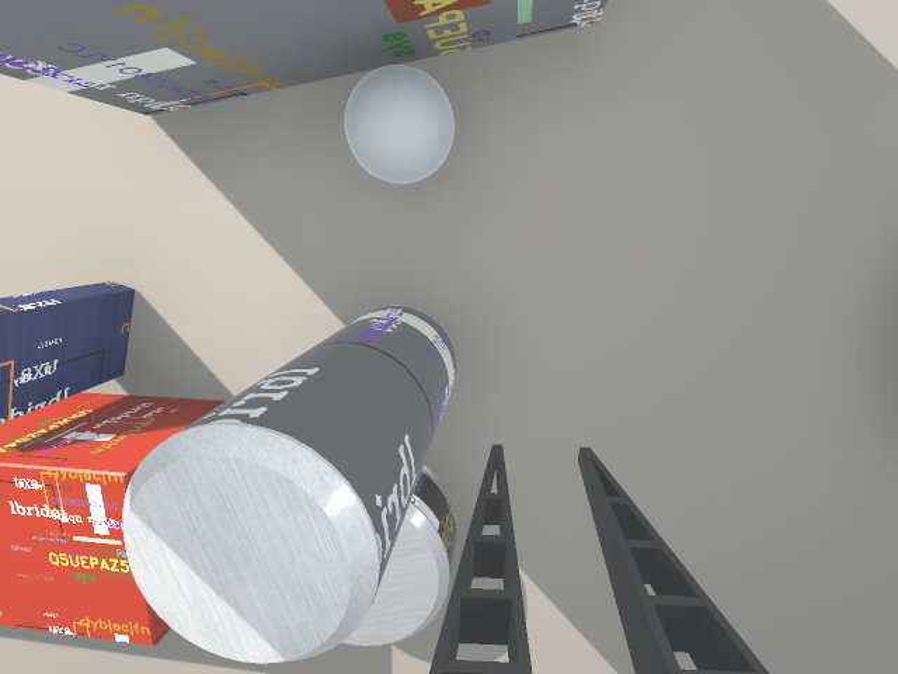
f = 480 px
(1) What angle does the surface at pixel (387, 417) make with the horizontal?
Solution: 90 degrees
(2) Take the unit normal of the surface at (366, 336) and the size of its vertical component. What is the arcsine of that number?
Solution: 0 degrees
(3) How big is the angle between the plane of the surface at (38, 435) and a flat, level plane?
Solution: 90 degrees
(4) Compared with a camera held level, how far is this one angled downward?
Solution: 74 degrees
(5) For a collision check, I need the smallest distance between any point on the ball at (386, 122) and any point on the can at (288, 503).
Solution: 50 millimetres
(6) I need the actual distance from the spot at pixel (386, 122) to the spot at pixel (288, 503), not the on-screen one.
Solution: 123 millimetres
